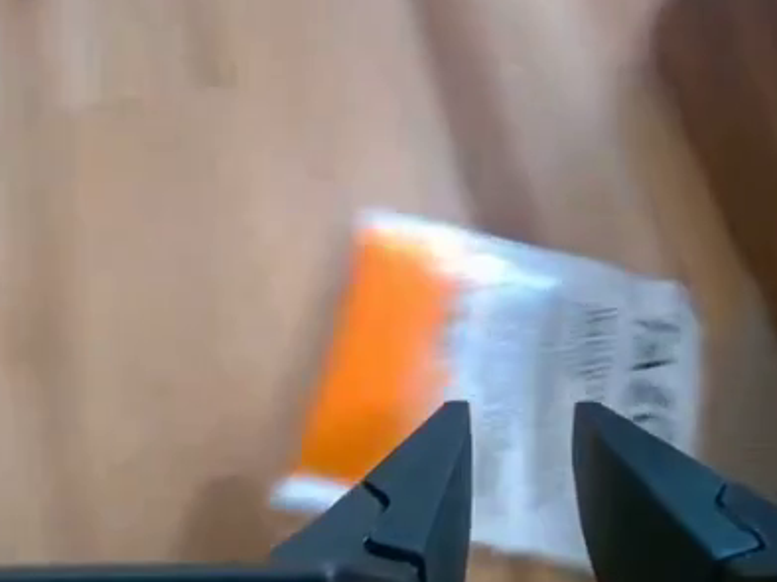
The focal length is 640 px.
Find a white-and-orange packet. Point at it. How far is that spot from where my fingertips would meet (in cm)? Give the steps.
Where the fingertips would meet: at (535, 427), depth ~ 10.9 cm
White-and-orange packet: at (490, 405), depth ~ 13.7 cm
Forward = object depth - fingertip depth = 13.7 - 10.9 = 2.8 cm
Right of the fingertips ~ -0.7 cm
Down from the fingertips ~ 0.0 cm
Total distance = sqrt(forward**2 + right**2 + down**2) = sqrt(2.8**2 + (-0.7)**2 + 0.0**2) = 2.9 cm
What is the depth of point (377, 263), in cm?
14.4
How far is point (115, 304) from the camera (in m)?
0.140
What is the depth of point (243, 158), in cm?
15.4
